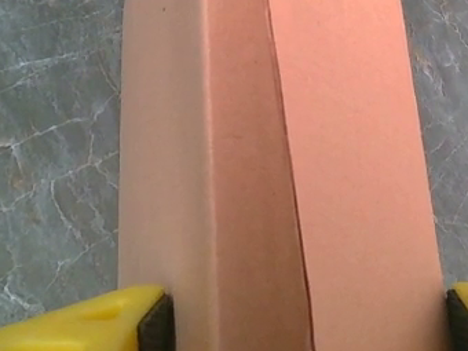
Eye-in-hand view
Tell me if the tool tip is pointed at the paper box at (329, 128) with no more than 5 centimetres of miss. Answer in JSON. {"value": true}
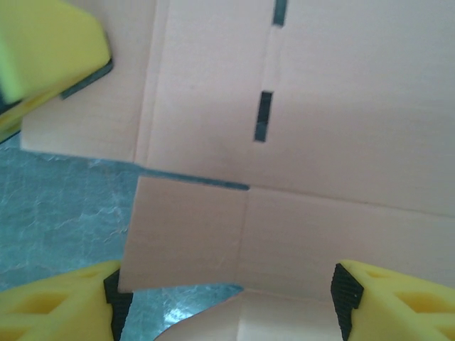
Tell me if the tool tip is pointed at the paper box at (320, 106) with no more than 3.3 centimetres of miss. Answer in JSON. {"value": false}
